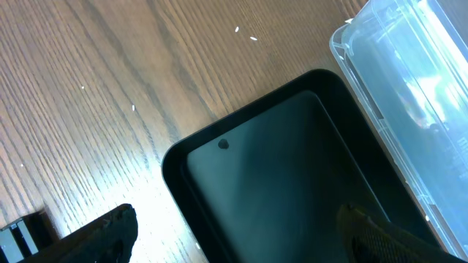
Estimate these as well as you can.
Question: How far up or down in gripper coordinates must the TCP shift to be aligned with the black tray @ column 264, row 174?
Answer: The gripper should go 7.9 centimeters down.

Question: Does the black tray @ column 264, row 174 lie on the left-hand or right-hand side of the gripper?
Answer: For the black tray @ column 264, row 174, it's right.

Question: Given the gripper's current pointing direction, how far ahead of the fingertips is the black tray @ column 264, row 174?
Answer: It's 13.7 centimeters.

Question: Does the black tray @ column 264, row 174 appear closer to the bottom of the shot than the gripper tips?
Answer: No.

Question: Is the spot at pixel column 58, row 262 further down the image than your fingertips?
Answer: Yes.

